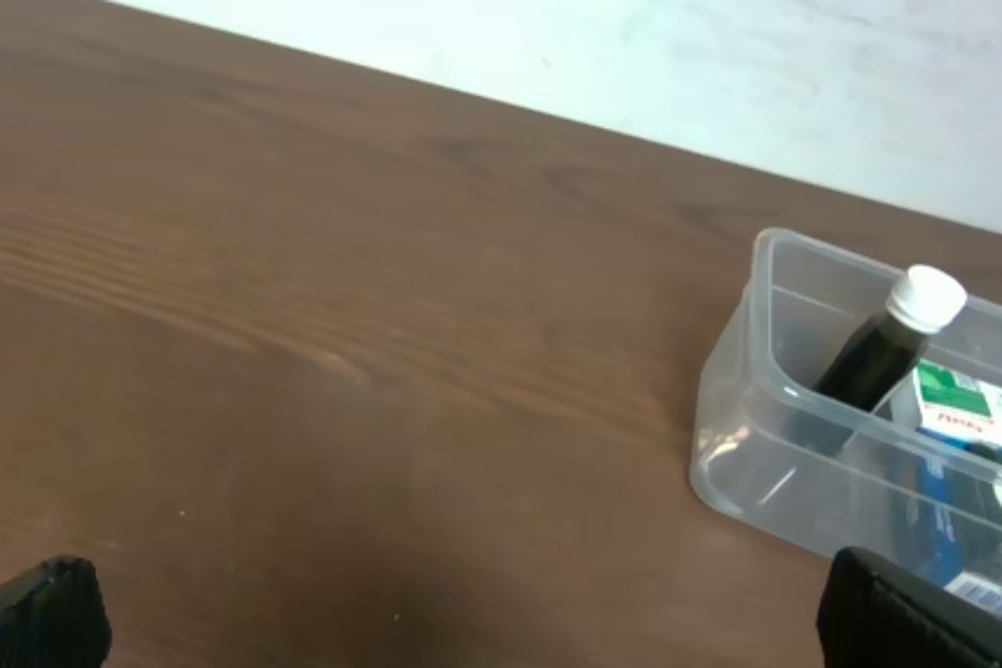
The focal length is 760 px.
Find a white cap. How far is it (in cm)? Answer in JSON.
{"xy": [930, 297], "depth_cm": 35.9}
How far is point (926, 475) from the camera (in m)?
0.323
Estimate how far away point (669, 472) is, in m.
0.401
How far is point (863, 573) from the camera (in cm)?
8.6
